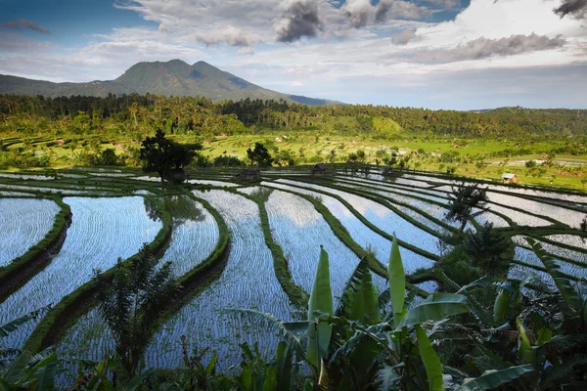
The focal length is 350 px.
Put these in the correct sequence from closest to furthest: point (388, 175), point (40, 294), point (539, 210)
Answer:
1. point (40, 294)
2. point (539, 210)
3. point (388, 175)

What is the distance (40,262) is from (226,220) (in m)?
8.91

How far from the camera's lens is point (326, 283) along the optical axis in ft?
13.6

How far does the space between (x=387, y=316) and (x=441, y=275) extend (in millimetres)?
1108

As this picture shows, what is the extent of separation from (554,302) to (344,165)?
39.4 metres

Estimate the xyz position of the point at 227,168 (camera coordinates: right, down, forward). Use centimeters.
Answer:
(-785, -320, 4175)

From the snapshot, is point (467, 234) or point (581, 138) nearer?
point (467, 234)

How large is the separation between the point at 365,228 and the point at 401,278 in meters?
16.1

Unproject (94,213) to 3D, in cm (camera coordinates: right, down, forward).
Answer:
(-1194, 109, 2105)

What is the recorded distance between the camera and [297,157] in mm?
51531

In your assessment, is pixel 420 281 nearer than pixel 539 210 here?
Yes

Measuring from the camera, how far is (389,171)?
37656mm

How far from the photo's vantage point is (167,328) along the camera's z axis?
31.0ft

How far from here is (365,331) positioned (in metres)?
3.43

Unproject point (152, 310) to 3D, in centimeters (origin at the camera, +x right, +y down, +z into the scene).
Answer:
(-319, 259, 791)

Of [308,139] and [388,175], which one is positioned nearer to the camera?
[388,175]

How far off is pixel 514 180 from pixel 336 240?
2549 cm

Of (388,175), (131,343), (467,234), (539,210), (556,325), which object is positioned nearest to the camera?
(556,325)

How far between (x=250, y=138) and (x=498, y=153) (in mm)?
42957

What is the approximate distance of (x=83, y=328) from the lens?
30.5 ft

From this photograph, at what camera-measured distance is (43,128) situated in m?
61.6

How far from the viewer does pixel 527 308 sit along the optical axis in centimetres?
490

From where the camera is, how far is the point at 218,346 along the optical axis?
8711mm
